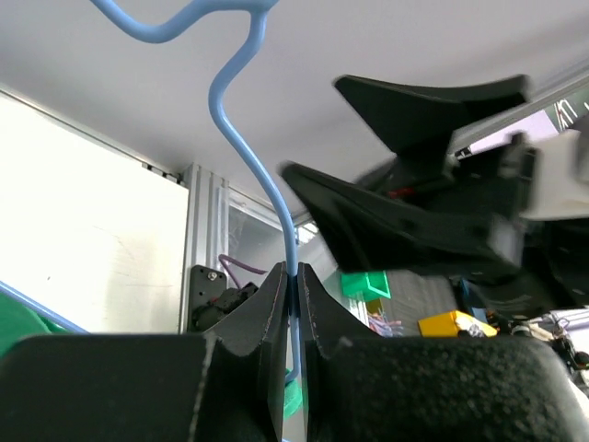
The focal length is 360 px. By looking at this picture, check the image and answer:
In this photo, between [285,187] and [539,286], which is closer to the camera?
[539,286]

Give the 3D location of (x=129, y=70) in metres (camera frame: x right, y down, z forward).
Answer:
(-0.241, -0.225, 0.516)

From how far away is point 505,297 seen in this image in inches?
10.00

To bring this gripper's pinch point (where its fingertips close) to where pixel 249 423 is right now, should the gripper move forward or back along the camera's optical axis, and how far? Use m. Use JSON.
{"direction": "back", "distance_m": 0.091}

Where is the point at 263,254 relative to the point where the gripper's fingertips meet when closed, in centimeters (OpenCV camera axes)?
(-6.7, 4.1, 60.5)

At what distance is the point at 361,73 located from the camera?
55.0cm

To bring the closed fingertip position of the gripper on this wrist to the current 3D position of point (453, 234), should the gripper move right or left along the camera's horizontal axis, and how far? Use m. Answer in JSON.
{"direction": "right", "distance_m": 0.081}

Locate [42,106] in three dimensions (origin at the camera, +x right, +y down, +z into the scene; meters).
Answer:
(-0.383, -0.181, 0.538)

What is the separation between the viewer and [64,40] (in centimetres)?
47.3

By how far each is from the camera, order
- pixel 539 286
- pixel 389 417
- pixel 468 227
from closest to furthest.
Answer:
pixel 389 417 < pixel 468 227 < pixel 539 286

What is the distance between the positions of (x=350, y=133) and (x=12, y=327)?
562mm

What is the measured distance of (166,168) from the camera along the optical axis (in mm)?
679

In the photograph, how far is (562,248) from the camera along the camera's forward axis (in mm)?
229

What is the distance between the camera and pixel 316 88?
1.868ft

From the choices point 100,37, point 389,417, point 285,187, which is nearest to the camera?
point 389,417

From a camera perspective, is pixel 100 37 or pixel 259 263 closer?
pixel 100 37

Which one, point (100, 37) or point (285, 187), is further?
point (285, 187)

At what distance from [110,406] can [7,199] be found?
51.1 centimetres

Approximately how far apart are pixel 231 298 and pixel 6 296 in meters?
0.270

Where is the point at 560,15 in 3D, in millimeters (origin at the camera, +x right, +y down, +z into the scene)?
(370, -296, 501)

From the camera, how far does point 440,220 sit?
19.0cm

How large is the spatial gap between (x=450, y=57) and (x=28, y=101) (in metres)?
0.632

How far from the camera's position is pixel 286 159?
708 millimetres

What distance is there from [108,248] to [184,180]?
0.740ft

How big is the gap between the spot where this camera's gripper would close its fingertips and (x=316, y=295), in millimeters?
46

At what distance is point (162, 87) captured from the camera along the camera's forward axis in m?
0.545

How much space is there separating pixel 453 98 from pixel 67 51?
50.5 centimetres
